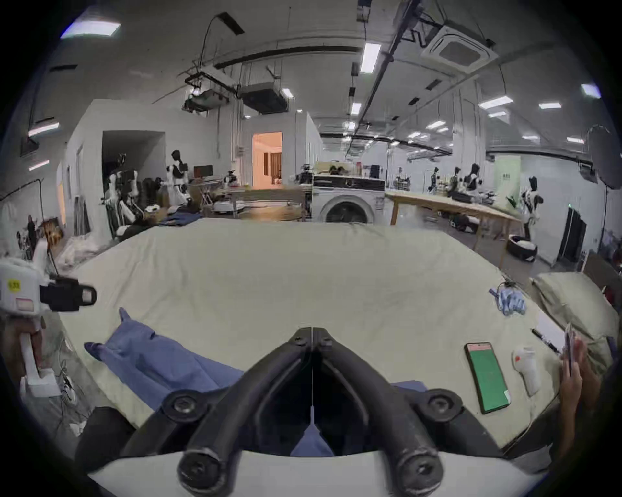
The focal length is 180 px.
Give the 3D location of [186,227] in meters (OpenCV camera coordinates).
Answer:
(-0.762, -0.127, 0.960)

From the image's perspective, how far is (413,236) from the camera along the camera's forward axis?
0.88m

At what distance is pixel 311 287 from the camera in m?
0.47

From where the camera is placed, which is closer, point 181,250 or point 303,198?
point 181,250

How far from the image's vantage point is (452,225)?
335.5cm

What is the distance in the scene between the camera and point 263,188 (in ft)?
5.16

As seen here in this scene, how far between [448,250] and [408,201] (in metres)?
0.74

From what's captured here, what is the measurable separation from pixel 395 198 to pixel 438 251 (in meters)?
0.77

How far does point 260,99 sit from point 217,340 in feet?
20.04

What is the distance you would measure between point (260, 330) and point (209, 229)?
803 millimetres

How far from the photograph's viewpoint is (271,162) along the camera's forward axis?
625.6cm

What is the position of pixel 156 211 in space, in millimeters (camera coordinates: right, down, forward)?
(-2649, -641, 2407)

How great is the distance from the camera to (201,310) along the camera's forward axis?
1.191 ft

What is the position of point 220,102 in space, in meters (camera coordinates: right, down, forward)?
(-2.845, -4.620, 4.142)

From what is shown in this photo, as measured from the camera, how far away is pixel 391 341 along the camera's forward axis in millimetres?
303

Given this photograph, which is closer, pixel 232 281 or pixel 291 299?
pixel 291 299

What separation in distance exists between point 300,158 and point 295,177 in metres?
3.68

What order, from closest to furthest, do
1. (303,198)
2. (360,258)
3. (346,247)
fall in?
(360,258) → (346,247) → (303,198)

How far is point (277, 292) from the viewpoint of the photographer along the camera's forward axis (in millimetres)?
449

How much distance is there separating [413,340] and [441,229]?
420.8cm

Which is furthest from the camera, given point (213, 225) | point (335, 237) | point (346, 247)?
point (213, 225)

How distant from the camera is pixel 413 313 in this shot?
370mm

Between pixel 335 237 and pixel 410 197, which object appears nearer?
pixel 335 237
